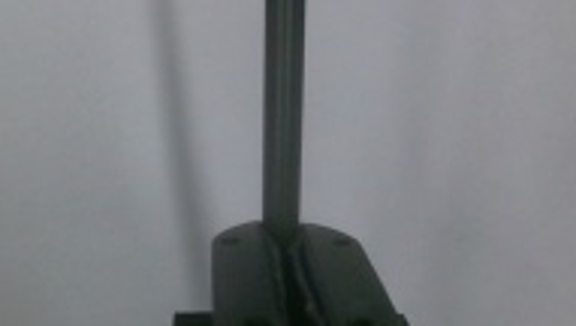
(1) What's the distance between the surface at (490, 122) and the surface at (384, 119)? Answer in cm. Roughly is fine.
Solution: 3 cm
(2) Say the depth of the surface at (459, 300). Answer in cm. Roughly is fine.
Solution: 17 cm
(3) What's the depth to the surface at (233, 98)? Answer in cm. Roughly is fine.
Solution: 17 cm
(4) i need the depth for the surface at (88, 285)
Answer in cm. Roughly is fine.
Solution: 16 cm
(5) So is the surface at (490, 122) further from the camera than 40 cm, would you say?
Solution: no
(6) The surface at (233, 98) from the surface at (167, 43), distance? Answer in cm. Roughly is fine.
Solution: 2 cm
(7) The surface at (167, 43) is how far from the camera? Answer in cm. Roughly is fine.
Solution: 17 cm
